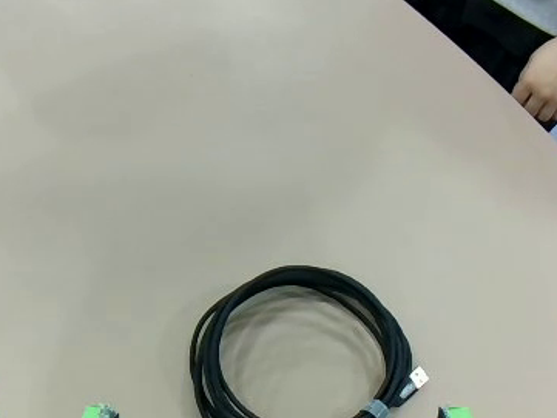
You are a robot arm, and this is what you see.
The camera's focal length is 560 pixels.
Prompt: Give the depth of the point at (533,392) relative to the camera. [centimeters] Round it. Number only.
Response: 39

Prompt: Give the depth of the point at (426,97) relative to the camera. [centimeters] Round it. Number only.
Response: 58

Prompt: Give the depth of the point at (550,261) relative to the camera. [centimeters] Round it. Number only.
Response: 47

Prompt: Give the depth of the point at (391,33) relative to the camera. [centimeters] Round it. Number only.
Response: 65

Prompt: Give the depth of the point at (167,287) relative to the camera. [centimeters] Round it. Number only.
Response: 42

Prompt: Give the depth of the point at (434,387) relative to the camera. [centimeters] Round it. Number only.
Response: 39

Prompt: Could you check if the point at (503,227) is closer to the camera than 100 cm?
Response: Yes

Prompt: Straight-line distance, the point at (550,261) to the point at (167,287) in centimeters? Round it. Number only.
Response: 34

